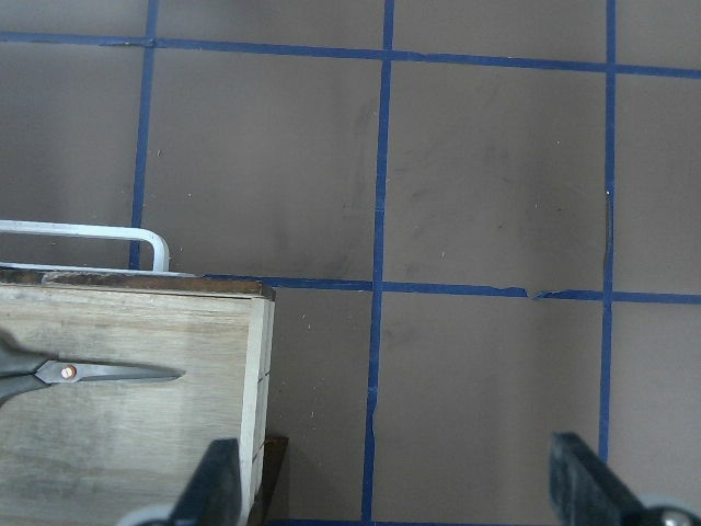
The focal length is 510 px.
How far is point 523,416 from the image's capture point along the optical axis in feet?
1.684

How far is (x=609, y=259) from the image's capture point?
0.523 meters

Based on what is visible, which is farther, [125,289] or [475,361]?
[475,361]

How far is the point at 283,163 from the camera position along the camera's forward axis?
0.516m

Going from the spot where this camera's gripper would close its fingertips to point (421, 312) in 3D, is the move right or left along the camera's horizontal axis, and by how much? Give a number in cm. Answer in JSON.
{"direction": "right", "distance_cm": 5.8}

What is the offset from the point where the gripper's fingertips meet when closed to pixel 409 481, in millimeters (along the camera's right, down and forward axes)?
(45, 159, 346)

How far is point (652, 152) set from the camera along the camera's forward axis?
528 mm

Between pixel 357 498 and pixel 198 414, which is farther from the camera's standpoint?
pixel 357 498

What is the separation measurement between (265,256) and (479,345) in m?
0.233

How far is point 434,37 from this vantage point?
0.526 m

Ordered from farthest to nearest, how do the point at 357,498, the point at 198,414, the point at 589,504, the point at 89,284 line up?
1. the point at 357,498
2. the point at 198,414
3. the point at 89,284
4. the point at 589,504

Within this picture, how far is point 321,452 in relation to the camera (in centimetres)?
50.5

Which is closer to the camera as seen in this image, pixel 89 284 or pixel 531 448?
pixel 89 284

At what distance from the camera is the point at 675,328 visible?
0.522 metres

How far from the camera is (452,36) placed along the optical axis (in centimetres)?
52.6

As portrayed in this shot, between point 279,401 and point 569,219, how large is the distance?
0.347 meters

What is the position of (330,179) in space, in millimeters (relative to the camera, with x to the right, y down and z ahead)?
(-22, -87, 517)

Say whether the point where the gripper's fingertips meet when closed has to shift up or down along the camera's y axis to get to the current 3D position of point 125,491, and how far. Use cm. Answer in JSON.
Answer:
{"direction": "down", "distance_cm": 10.9}

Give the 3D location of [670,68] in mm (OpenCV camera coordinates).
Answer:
(336, -207, 533)

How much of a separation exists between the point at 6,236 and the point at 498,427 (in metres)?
0.528

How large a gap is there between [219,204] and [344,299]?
15.8 cm

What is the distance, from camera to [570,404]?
0.515 metres

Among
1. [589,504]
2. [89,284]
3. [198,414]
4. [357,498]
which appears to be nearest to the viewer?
[589,504]

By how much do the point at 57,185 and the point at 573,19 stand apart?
556 millimetres

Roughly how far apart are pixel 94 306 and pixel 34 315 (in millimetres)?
47

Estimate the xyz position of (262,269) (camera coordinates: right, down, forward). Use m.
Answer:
(-0.090, 0.005, 0.511)

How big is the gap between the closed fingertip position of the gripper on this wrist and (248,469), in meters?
0.202
